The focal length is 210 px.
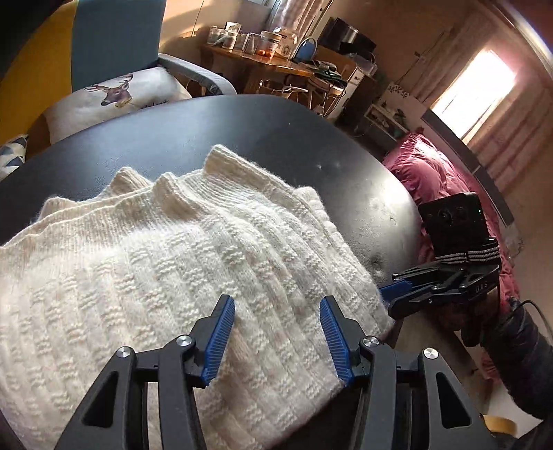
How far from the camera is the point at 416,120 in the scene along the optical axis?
1.813 metres

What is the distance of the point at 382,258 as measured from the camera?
0.294 m

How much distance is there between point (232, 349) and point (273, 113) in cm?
48.3

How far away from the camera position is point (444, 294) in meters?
0.142

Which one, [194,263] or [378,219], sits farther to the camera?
[378,219]

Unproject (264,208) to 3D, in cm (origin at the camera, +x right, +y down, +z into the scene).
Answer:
(-1.0, -3.1, 18.9)

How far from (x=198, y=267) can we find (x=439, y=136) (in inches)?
113.20

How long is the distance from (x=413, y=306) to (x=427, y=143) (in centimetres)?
237.1

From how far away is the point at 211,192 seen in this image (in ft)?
0.630

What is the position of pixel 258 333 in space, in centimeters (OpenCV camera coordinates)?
(-1.1, 5.7, 12.6)

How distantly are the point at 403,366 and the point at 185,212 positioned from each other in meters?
0.180

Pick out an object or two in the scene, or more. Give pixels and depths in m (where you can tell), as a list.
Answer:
- black leather-topped counter (269, 135): 0.363 m
- blown-out window (473, 93)
- black desk (373, 194): 0.391 m

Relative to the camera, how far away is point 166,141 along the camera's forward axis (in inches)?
10.27

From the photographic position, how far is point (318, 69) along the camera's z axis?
1.176 meters

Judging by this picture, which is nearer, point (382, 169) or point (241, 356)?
point (241, 356)

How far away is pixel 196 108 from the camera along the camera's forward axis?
0.337 metres

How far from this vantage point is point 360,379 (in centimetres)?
6.2

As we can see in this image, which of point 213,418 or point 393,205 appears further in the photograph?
point 393,205
